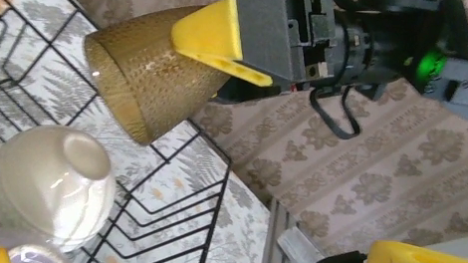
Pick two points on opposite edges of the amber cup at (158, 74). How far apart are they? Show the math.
Real size ≈ 6.5 cm
Edges: (134, 18), (179, 122)
Apparent size = sqrt((179 - 134)^2 + (122 - 18)^2) = 113 px
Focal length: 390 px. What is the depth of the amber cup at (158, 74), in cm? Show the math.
Distance = focal length * real size / apparent size = 390 * 6.5 / 113 = 22.4 cm
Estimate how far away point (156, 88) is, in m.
0.207
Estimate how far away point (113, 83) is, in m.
0.206
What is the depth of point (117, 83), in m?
0.205
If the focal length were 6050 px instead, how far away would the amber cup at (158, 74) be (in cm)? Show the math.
Distance = focal length * real size / apparent size = 6050 * 6.5 / 113 = 348.0 cm
